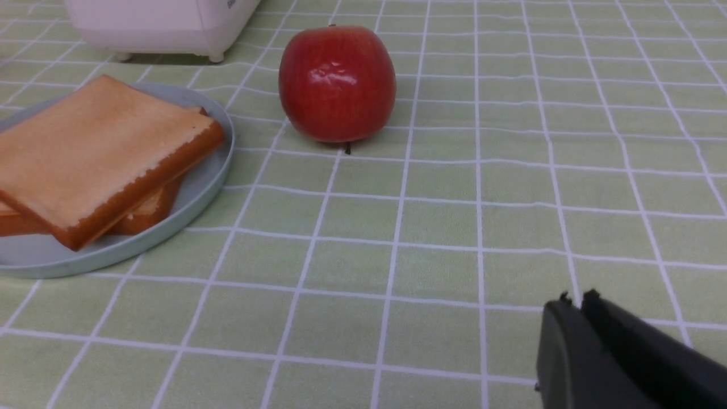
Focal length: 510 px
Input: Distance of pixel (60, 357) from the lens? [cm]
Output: 25.1 cm
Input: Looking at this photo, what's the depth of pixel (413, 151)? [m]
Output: 0.362 m
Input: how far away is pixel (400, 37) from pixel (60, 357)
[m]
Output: 0.387 m
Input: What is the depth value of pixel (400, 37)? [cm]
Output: 49.7 cm
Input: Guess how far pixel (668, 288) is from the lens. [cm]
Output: 26.8 cm
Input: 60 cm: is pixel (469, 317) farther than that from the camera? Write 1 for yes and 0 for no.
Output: 0
